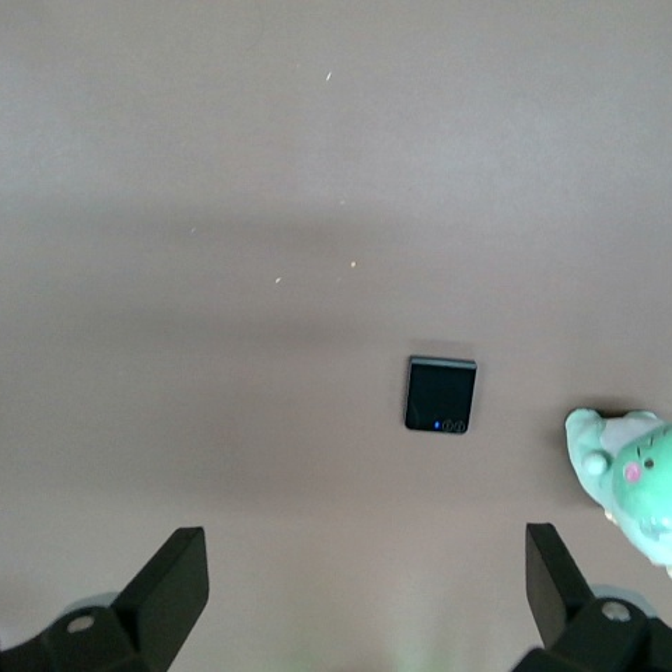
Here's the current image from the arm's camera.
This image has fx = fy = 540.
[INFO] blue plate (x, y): Blue plate not found.
